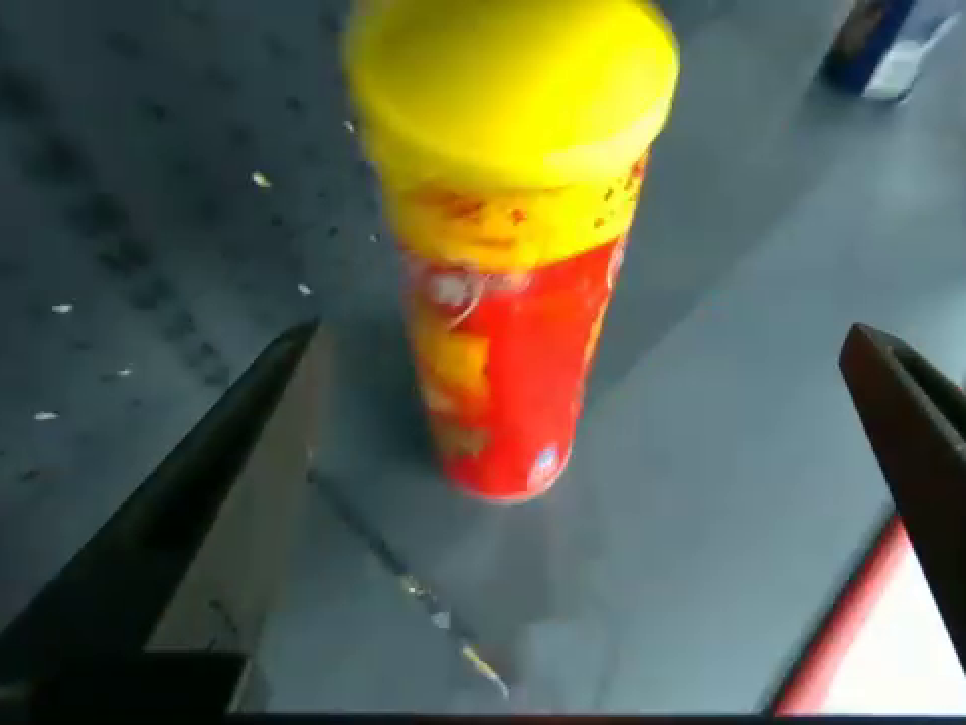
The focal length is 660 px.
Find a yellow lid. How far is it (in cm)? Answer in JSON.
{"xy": [514, 89], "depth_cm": 12.6}
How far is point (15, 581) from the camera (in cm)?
26.6
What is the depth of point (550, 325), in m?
0.18
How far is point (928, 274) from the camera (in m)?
0.38
